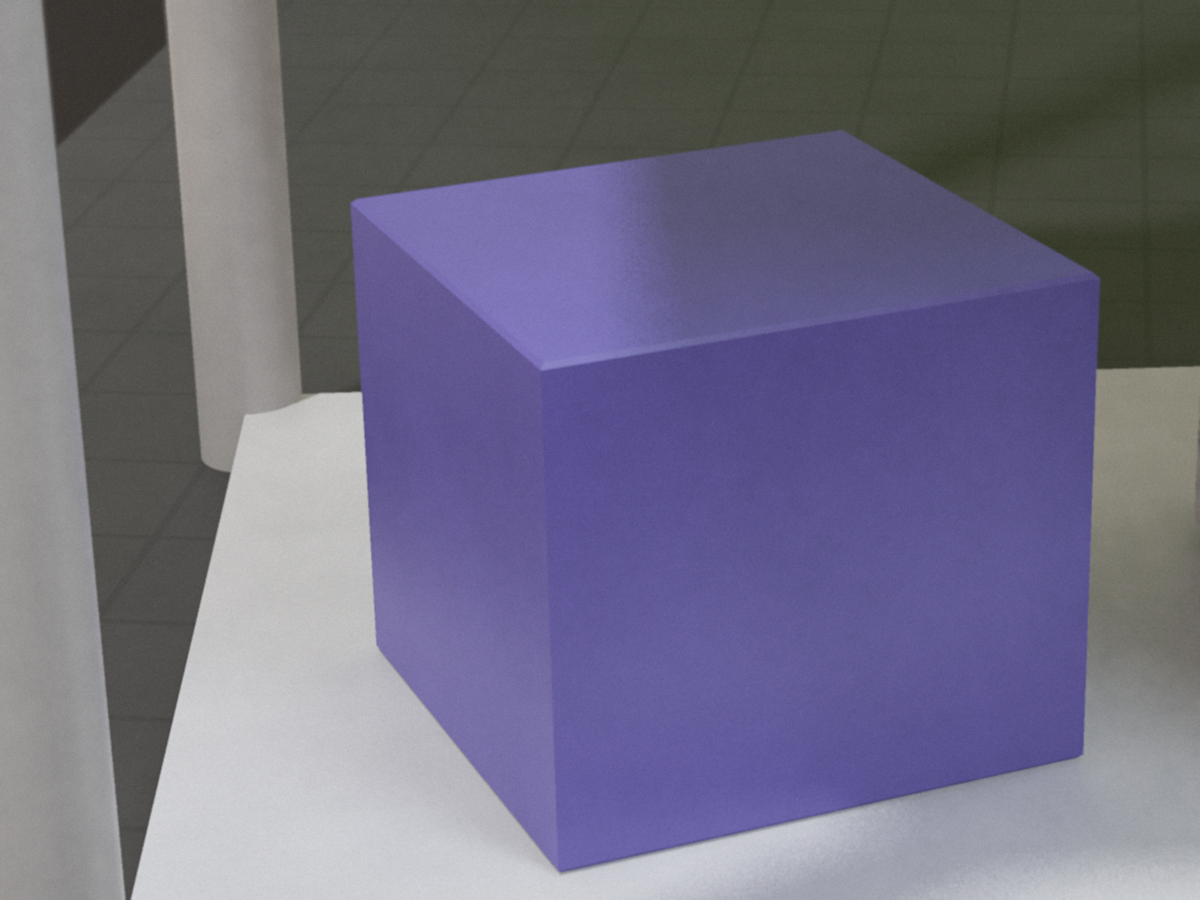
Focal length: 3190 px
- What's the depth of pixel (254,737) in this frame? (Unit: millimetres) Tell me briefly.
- Maybe 517 millimeters.
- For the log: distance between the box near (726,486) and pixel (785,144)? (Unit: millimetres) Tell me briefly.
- About 98 millimeters, straight-line.
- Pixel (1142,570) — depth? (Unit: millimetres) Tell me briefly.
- Its depth is about 569 millimeters.
